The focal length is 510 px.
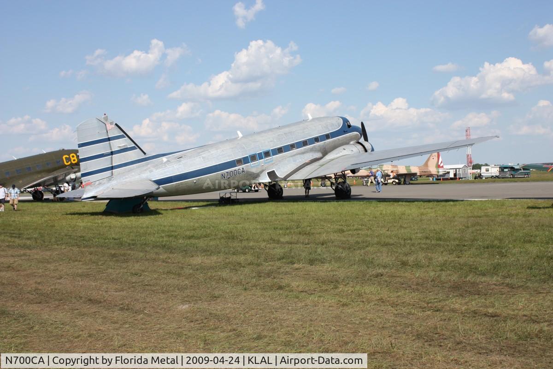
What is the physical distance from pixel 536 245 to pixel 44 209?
1087 inches

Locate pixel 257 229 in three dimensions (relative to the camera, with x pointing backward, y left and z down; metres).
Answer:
(-16.78, 0.63, 1.49)

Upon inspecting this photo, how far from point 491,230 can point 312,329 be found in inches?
397

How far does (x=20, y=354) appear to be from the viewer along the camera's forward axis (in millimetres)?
5688

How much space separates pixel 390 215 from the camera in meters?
20.0

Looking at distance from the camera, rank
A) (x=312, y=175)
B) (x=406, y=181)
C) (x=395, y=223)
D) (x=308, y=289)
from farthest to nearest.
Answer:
(x=406, y=181) > (x=312, y=175) > (x=395, y=223) > (x=308, y=289)

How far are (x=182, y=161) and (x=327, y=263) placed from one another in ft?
50.9

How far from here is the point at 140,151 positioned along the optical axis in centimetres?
2447

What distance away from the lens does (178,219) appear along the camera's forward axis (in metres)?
20.9

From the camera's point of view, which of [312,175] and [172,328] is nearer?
[172,328]

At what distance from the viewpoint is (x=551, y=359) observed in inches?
208

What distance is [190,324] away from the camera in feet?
22.1

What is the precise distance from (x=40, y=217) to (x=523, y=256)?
68.5 ft

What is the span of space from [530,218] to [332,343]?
46.4 feet

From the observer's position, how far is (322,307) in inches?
293

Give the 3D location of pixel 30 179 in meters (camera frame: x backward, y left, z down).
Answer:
(-41.59, 20.22, -0.40)

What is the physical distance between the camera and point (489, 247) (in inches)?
471

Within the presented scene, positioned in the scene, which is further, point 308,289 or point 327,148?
point 327,148

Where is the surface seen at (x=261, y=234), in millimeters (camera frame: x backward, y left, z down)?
(-15602, 447, 1525)

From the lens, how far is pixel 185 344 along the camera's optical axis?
5.98 m

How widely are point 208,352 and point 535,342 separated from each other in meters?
3.70

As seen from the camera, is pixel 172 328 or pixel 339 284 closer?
pixel 172 328

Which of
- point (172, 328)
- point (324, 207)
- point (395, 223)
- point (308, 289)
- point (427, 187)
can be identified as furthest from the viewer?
point (427, 187)
